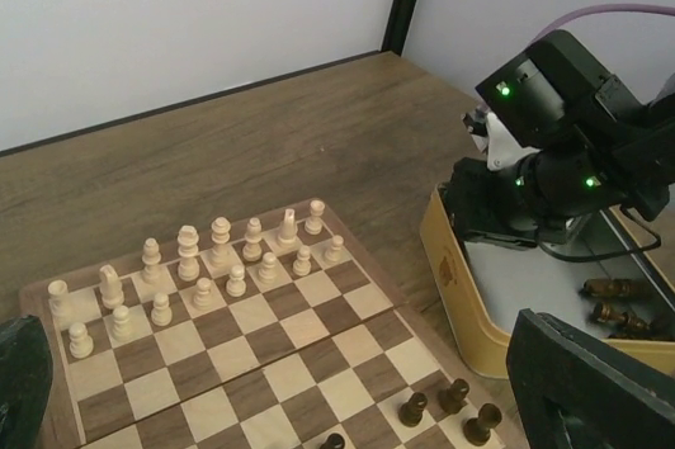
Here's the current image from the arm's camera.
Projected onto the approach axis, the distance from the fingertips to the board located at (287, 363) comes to twenty centimetres.
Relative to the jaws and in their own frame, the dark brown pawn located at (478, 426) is thirteen centimetres to the right, twenty-two centimetres down and fifteen centimetres forward.
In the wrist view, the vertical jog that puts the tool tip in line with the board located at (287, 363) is twenty-two centimetres down.
